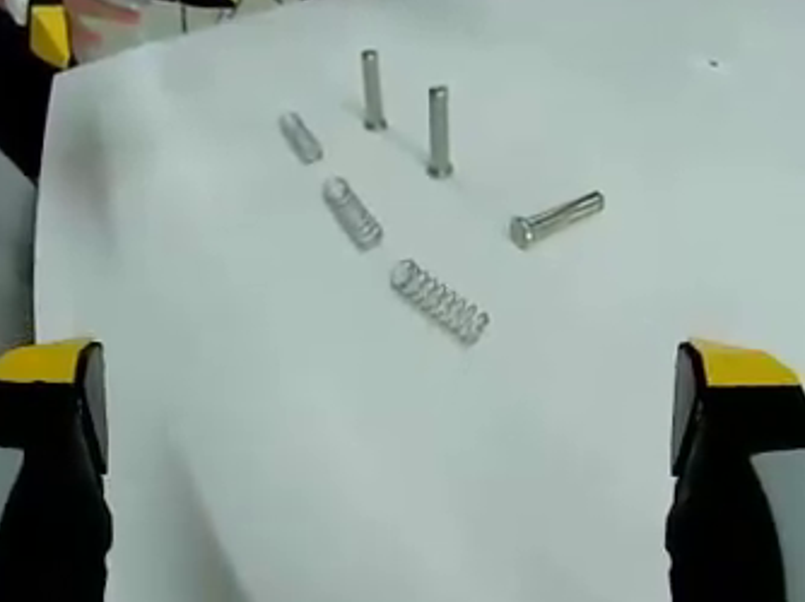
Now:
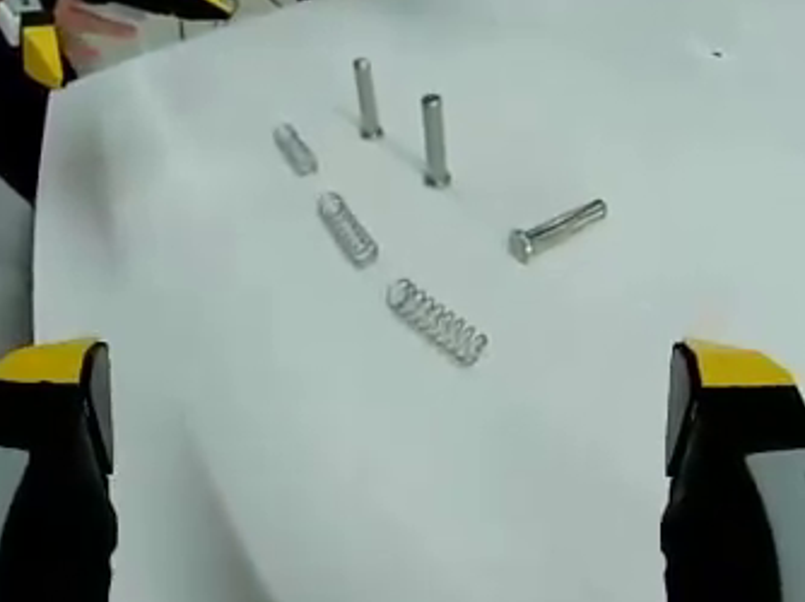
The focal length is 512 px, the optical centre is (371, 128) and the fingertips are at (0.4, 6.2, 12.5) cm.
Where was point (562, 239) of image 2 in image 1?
[561, 228]
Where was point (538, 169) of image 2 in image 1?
[538, 165]
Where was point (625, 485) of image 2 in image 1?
[622, 467]
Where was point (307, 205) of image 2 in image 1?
[311, 190]
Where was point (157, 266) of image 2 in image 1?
[156, 249]
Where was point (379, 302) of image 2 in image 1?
[382, 282]
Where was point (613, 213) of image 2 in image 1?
[609, 206]
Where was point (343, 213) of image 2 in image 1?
[348, 197]
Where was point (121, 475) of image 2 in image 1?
[115, 475]
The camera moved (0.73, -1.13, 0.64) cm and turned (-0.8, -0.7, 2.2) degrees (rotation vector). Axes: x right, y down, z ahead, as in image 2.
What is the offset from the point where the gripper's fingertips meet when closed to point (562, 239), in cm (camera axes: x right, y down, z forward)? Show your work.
Same point in image 1: (561, 228)
Lens distortion: small
With the camera's turn undone = (561, 228) rotated by (0.8, 0.7, -2.2) degrees = (571, 214)
Parallax in y = 214 - 239 = -25 px
Pixels from centre = 214 - 128 = 86 px
Depth = (focal length × move down - pixels from centre × move ahead) / parallax = (512 × (-1.13) - 86 × 0.64) / (-25) = (-578.56 - 55.04) / (-25) = -633.6 / (-25) = 25.3 cm
Right of the camera ≈ 10.2 cm
Down from the camera ≈ 5.9 cm
Offset = (right, down, depth) - fingertips = (10.2, 5.9, 25.3) - (0.4, 6.2, 12.5) = (9.8, -0.3, 12.8) cm
If I closed now, would that point be between the fingertips? no
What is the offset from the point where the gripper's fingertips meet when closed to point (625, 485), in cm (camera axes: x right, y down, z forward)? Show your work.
Same point in image 1: (622, 467)
Lens distortion: too large to triangulate
Depth by eye ≈ 13.6 cm
Right of the camera ≈ 9.3 cm
Down from the camera ≈ 13.1 cm
Offset = (right, down, depth) - fingertips = (9.3, 13.1, 13.6) - (0.4, 6.2, 12.5) = (8.9, 6.9, 1.1) cm
If I closed now, would that point be between the fingertips? no
